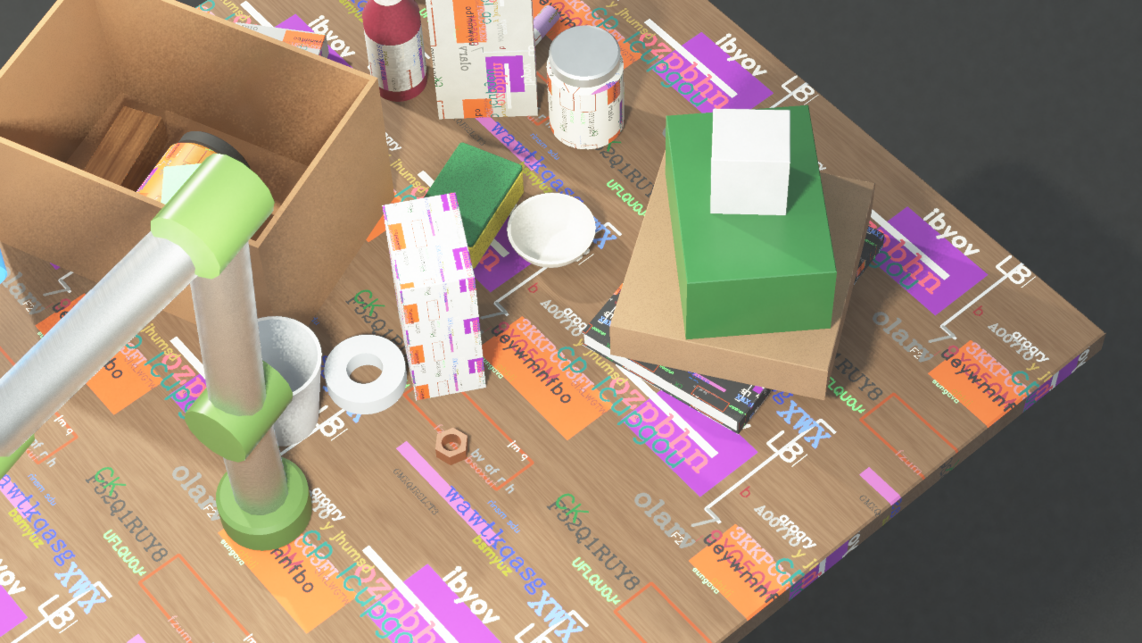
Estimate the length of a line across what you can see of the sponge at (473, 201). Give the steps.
Real size ≈ 7.2 cm
Endpoints: (437, 178), (504, 221)
Size in the image = √((504 - 437)² + (221 - 178)²) = 80 px
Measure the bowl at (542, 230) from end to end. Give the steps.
Real size ≈ 7.8 cm
Endpoints: (508, 230), (594, 230)
Size in the image = 594 - 508 = 86 px
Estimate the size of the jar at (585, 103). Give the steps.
Real size ≈ 11.6 cm
Endpoints: (584, 25), (586, 148)
Size in the image = √((586 - 584)² + (148 - 25)²) = 123 px
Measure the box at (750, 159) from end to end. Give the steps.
Real size ≈ 8.7 cm
Endpoints: (749, 213), (751, 109)
Size in the image = √((751 - 749)² + (213 - 109)²) = 104 px
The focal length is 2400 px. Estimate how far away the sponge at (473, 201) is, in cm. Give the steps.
Distance = focal length · real size / size in the image = 2400 · 7.2 / 80 = 216.0 cm
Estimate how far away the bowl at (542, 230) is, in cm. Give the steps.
Distance = focal length · real size / size in the image = 2400 · 7.8 / 86 = 217.7 cm
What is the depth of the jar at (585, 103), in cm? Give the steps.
Distance = focal length · real size / size in the image = 2400 · 11.6 / 123 = 226.3 cm
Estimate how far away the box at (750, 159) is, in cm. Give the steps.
Distance = focal length · real size / size in the image = 2400 · 8.7 / 104 = 200.8 cm
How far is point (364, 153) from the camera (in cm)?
209.9
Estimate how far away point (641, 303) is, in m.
2.051
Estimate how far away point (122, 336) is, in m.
1.684
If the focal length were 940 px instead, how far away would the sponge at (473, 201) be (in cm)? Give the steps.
Distance = focal length · real size / size in the image = 940 · 7.2 / 80 = 84.6 cm
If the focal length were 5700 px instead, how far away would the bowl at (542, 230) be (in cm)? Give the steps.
Distance = focal length · real size / size in the image = 5700 · 7.8 / 86 = 517.0 cm
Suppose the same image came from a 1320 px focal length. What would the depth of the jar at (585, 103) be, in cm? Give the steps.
Distance = focal length · real size / size in the image = 1320 · 11.6 / 123 = 124.5 cm
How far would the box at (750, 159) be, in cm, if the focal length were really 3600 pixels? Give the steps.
Distance = focal length · real size / size in the image = 3600 · 8.7 / 104 = 301.2 cm
